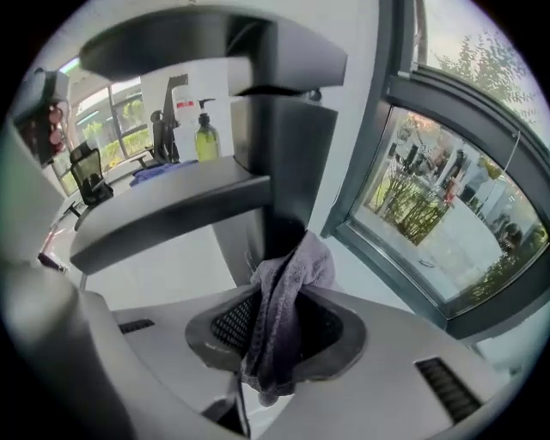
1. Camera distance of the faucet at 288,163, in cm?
5 cm.
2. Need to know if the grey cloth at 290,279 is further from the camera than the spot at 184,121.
No.
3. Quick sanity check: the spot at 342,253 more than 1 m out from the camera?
No.
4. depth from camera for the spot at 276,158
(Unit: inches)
2 in.
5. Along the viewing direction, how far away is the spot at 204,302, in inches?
3 in.
